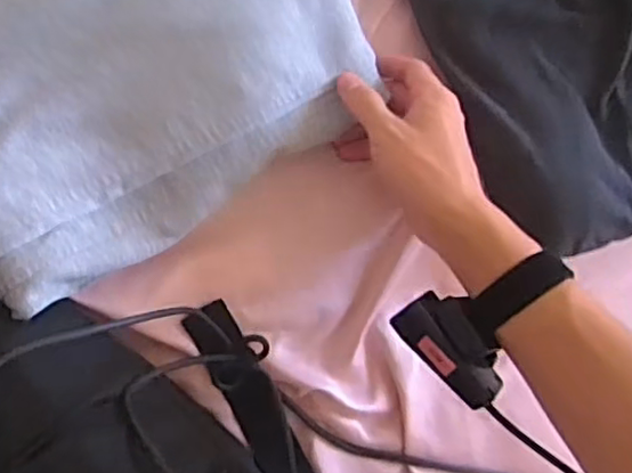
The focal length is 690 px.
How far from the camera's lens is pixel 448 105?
0.473 metres

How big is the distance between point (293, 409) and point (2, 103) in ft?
0.970

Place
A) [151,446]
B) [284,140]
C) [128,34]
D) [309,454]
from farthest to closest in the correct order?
1. [309,454]
2. [284,140]
3. [128,34]
4. [151,446]

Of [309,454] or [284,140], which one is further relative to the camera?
[309,454]

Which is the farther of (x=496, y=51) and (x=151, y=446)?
(x=496, y=51)

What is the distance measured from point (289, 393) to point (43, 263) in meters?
0.199

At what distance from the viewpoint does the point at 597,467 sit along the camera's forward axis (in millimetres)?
414

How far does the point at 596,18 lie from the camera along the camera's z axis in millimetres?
544

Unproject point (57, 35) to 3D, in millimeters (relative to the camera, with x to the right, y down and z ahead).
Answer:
(-170, -131, 423)

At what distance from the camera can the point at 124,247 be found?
44.6cm

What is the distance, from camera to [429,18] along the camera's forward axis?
526 mm

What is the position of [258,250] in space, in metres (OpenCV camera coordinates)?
(-0.044, 0.008, 0.514)

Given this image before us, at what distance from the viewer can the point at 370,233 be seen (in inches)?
20.73

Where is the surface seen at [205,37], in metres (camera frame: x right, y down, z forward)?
(-0.073, -0.132, 0.439)

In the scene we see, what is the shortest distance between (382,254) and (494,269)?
4.29 inches

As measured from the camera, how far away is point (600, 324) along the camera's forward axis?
1.358ft

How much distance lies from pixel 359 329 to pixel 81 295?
200 millimetres

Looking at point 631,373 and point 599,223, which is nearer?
point 631,373

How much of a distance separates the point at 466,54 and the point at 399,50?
0.159 feet

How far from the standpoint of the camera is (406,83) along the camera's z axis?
0.508 m

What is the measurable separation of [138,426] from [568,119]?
372mm

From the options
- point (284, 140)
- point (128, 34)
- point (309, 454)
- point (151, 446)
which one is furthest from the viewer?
point (309, 454)

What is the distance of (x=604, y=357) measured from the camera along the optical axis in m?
0.399
